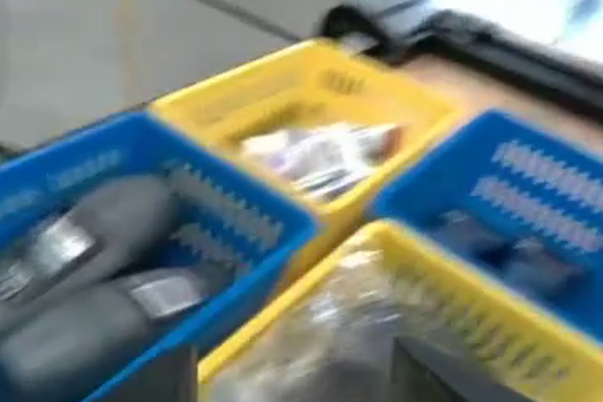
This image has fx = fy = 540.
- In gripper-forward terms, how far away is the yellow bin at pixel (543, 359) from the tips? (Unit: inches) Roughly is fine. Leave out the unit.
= 3
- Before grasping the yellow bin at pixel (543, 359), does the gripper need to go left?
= No.
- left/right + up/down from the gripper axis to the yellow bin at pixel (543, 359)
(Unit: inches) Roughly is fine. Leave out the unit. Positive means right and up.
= 4, -2
